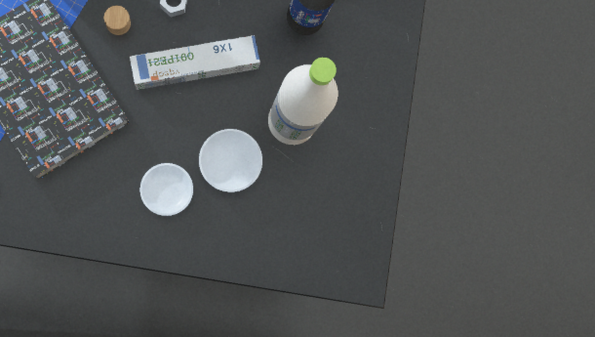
### Guess how far the bowl near [166, 189] is from the lens.
1196 mm.

### The spot at pixel [139, 326] or the spot at pixel [318, 52]: which one is nearer the camera?
The spot at pixel [318, 52].

### The book near [40, 85] is less than 3000 mm from camera, true?
Yes.

